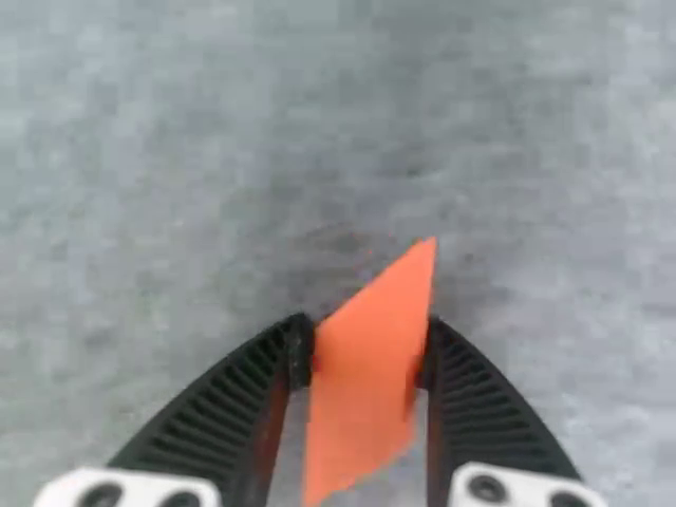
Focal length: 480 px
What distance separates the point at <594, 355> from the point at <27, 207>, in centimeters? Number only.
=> 15.0
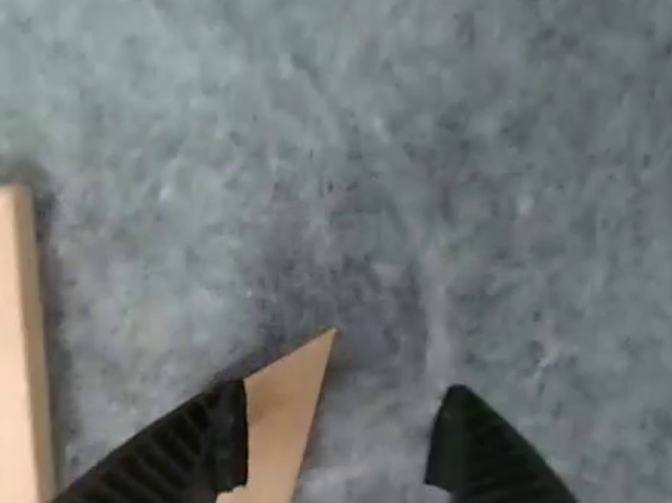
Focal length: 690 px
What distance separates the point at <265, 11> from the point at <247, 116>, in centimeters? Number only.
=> 1.9
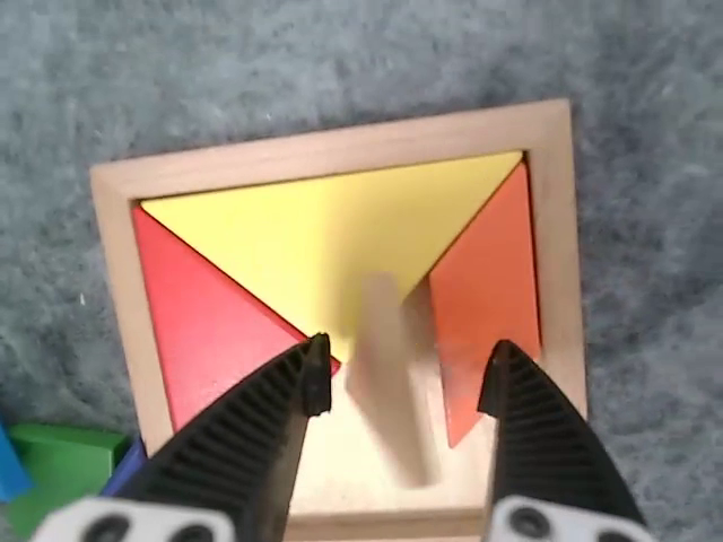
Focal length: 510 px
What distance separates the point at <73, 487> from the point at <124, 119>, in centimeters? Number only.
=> 12.0
